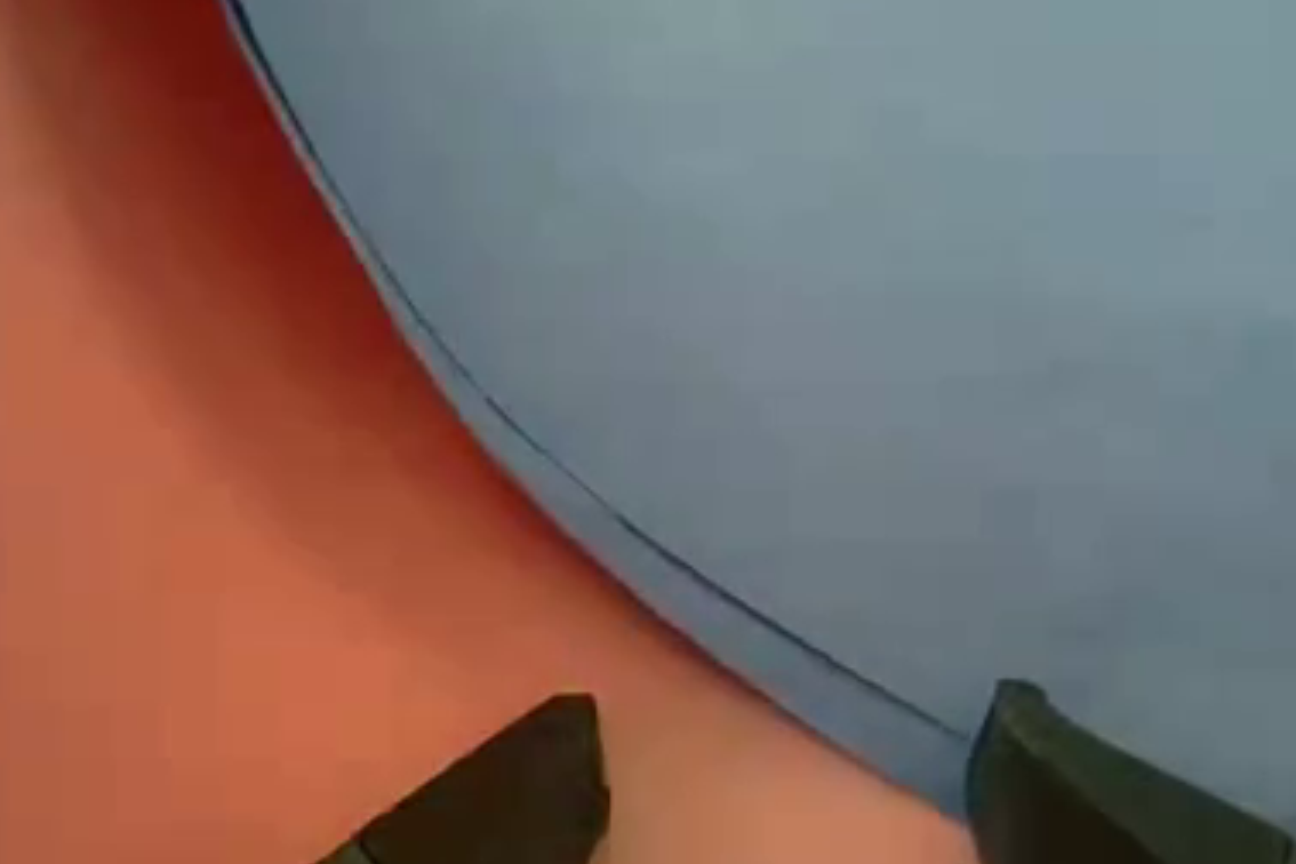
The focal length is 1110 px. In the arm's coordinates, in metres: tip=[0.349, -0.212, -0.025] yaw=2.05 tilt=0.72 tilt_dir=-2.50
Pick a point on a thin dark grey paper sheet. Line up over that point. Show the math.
Thin dark grey paper sheet: pixel (1002, 282)
Where the gripper would land: (778, 762)
Error right in the image ≈ 0.027 m
Error up in the image ≈ 0.049 m
Image right, in the arm's axes = (cos(yaw), sin(yaw)) = (cos(2.05), sin(2.05)) = (-0.461, 0.887)
Image up, in the arm's axes = (-sin(yaw), cos(yaw)) = (-0.887, -0.461)
Move = error right · image right + error up · image up = 0.027 · (-0.461, 0.887) + 0.049 · (-0.887, -0.461) = (-0.056, 0.001) m
Target = tip + move = (0.349, -0.212) + (-0.056, 0.001) = (0.293, -0.211) m
Length of the move = √((-0.056)² + 0.001²) = 0.056 m
Lined up before the move (within 0.02 m)? 0.056 ≥ 0.02, so no
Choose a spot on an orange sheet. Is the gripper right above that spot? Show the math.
Orange sheet: pixel (66, 570)
Where the gripper would land: (778, 762)
Error right in the image ≈ -0.072 m
Error up in the image ≈ 0.019 m
Image right, in the arm's axes = (cos(yaw), sin(yaw)) = (cos(2.05), sin(2.05)) = (-0.461, 0.887)
Image up, in the arm's axes = (-sin(yaw), cos(yaw)) = (-0.887, -0.461)
Move = error right · image right + error up · image up = -0.072 · (-0.461, 0.887) + 0.019 · (-0.887, -0.461) = (0.016, -0.073) m
Target = tip + move = (0.349, -0.212) + (0.016, -0.073) = (0.365, -0.285) m
Length of the move = √(0.016² + (-0.073)²) = 0.075 m
Lined up (within 0.02 m)? 0.075 ≥ 0.02, so no
